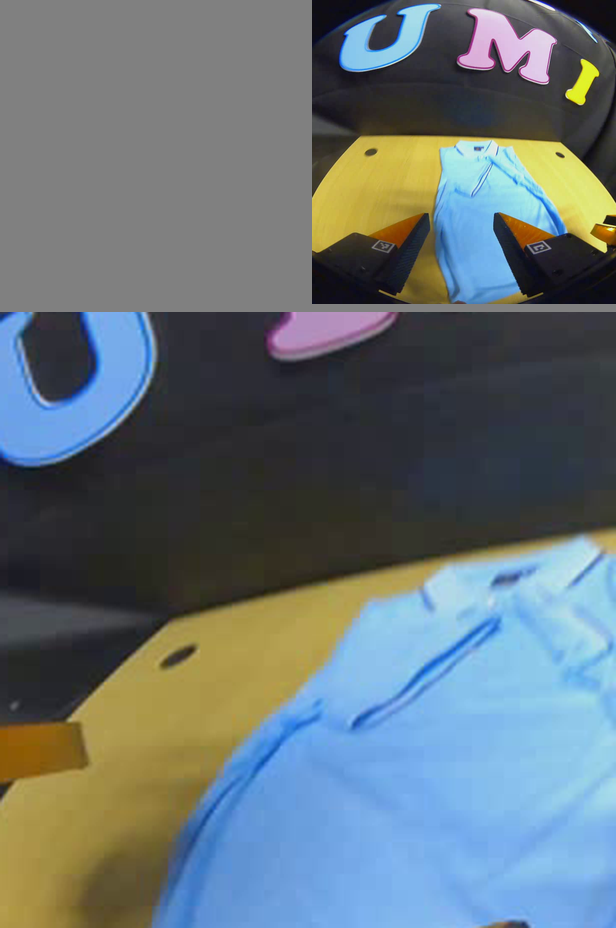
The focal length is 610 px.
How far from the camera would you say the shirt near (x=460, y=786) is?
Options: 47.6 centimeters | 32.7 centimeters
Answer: 32.7 centimeters
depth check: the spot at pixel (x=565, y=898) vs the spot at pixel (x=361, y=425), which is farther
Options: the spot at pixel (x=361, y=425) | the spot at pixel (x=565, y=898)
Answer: the spot at pixel (x=361, y=425)
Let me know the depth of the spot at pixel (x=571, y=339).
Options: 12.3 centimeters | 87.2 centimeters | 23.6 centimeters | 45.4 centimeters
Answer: 45.4 centimeters
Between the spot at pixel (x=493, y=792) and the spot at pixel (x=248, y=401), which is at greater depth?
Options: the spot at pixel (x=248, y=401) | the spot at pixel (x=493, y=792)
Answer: the spot at pixel (x=248, y=401)
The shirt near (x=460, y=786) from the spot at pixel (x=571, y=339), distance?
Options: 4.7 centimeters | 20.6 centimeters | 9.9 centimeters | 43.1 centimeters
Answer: 43.1 centimeters
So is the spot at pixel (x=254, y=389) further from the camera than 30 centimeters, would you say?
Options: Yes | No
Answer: Yes
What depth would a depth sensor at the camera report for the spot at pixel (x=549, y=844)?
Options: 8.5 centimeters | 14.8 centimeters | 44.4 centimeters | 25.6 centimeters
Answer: 25.6 centimeters
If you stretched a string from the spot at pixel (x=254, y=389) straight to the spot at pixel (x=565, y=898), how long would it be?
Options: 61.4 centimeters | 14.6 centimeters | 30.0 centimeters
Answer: 61.4 centimeters
